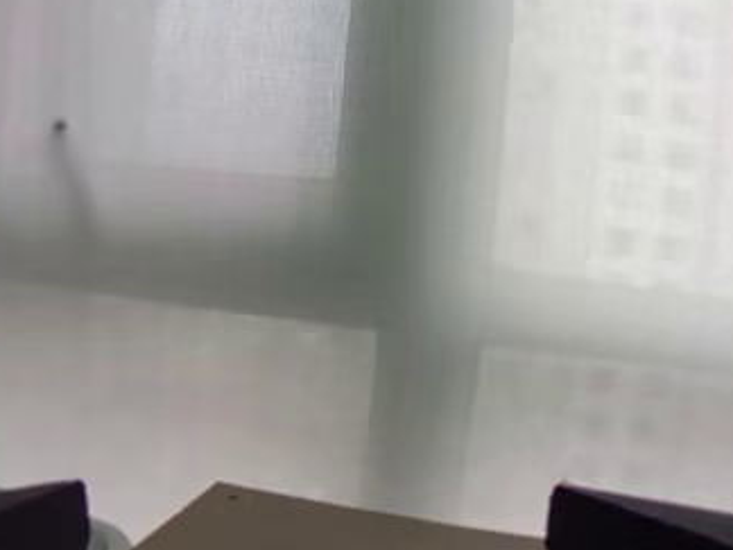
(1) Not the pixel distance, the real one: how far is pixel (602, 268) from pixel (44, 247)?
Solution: 0.483 m
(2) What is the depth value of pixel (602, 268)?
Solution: 0.596 m
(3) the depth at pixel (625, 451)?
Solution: 0.601 m
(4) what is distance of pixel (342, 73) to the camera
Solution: 0.617 m
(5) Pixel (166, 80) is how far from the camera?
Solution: 0.639 m
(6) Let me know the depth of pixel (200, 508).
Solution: 0.539 m
